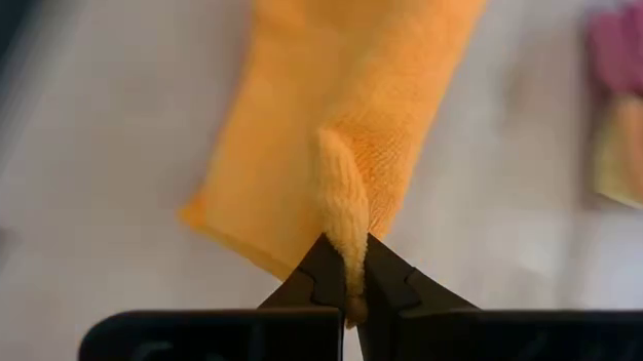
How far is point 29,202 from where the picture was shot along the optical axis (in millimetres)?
166

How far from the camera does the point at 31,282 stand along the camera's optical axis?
6.54 inches

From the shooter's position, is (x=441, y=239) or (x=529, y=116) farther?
(x=529, y=116)

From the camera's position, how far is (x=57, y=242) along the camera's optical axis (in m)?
0.17

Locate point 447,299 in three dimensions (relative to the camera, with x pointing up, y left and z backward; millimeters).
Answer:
(-22, -23, -62)

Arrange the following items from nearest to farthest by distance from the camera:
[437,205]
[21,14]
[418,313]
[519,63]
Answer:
[418,313] → [21,14] → [437,205] → [519,63]

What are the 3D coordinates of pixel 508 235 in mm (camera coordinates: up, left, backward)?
(-50, -172, -305)

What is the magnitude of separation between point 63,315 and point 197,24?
0.18 meters

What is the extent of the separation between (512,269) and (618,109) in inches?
7.25

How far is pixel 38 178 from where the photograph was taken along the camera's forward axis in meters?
0.17

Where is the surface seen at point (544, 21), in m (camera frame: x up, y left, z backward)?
(0.157, -0.219, -0.326)

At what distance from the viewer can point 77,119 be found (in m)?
0.17

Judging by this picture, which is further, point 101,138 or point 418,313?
point 101,138

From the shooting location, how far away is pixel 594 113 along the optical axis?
1.149 feet

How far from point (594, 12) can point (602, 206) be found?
0.660ft

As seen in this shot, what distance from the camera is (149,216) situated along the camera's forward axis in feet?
0.62

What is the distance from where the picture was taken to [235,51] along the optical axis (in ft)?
0.69

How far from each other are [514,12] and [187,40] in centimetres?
29.2

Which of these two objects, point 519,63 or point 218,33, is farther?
point 519,63

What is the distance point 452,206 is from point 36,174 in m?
0.28

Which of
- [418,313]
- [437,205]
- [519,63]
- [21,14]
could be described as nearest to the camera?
[418,313]

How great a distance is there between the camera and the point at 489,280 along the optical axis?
294mm

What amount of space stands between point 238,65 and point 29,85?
0.354ft
